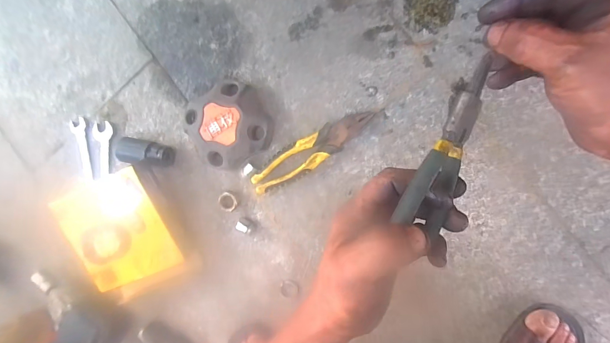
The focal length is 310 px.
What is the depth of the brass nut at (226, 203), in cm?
47.9
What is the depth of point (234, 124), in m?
0.433
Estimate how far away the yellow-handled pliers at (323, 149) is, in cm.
44.5
